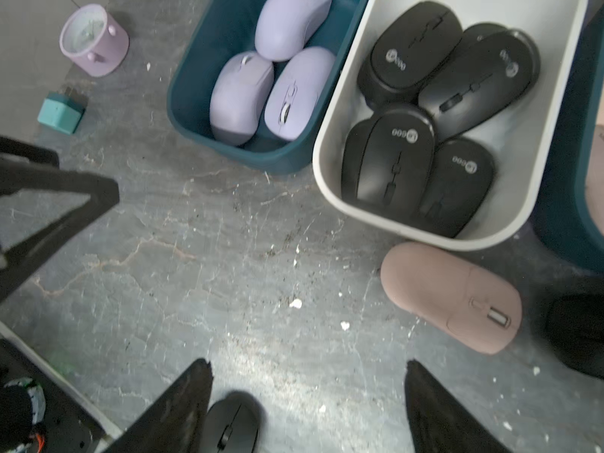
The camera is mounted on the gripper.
> From the camera's viewpoint, is the white bin located at 541,164 closer in than the floor located at 217,266?
A: Yes
B: No
A
> How far off is the spot at 248,334 from whoever took this picture?
A: 55.2 centimetres
B: 6.1 centimetres
C: 26.4 centimetres
D: 12.6 centimetres
C
> Can you tell how far the spot at 126,285 is from the camera?
A: 52.6 centimetres
B: 31.1 centimetres
B
